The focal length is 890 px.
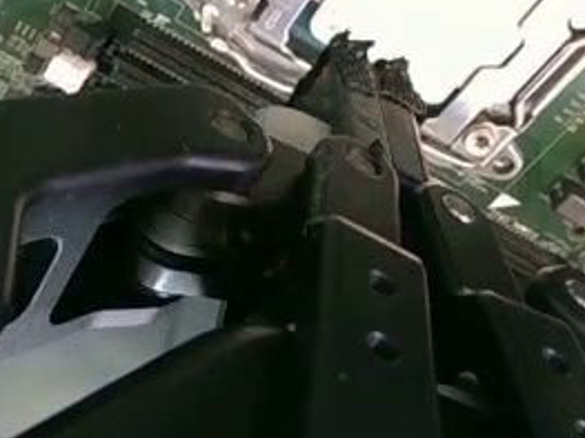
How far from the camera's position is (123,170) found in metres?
0.09

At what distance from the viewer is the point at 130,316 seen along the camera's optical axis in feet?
0.35

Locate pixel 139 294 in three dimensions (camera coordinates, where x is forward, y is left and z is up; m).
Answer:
(0.107, 0.018, -0.009)

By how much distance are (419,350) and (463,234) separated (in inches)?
1.44

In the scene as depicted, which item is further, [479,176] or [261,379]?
[479,176]

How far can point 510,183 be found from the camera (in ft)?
0.76

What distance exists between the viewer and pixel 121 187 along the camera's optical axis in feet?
0.31

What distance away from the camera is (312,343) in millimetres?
80

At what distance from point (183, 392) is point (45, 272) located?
2.5 centimetres

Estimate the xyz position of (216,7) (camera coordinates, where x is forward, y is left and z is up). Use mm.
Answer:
(199, 17, 48)

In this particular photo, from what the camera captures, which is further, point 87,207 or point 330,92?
point 330,92

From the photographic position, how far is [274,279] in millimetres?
107

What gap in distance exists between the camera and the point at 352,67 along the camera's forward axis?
0.15 m

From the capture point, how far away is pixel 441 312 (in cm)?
10.6

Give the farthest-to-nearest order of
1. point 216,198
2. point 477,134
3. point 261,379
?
point 477,134, point 216,198, point 261,379

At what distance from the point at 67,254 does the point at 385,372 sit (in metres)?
0.04

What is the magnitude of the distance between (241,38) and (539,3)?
0.07 m

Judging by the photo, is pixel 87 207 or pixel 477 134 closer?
pixel 87 207

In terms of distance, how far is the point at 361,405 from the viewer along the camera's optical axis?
2.95 inches

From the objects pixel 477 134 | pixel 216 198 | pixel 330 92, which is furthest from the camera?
pixel 477 134

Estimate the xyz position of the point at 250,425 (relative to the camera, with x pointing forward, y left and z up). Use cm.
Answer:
(7.7, 0.4, -1.7)

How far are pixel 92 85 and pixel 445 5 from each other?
8.5 centimetres
